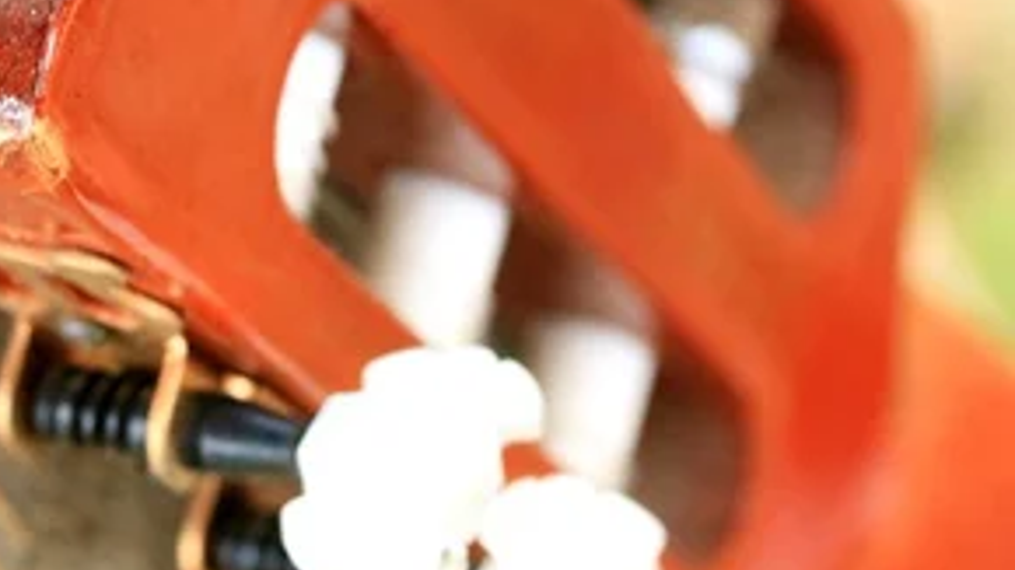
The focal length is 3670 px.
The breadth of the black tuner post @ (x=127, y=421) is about 6 millimetres.
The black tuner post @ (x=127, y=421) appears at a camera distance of 267 millimetres.
